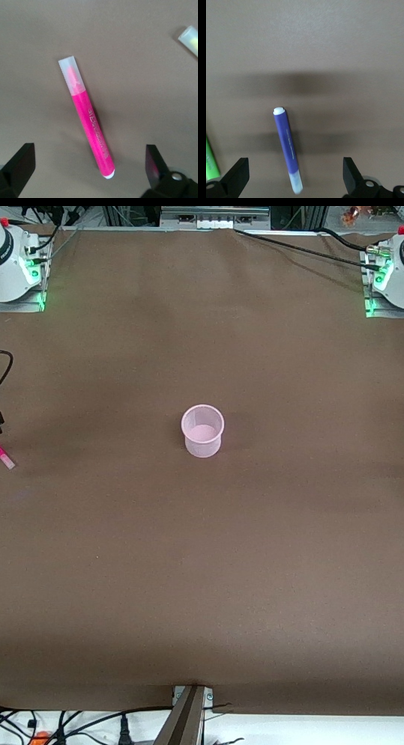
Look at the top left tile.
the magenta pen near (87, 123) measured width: 15 mm
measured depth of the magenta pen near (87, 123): 185 mm
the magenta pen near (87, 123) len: 130 mm
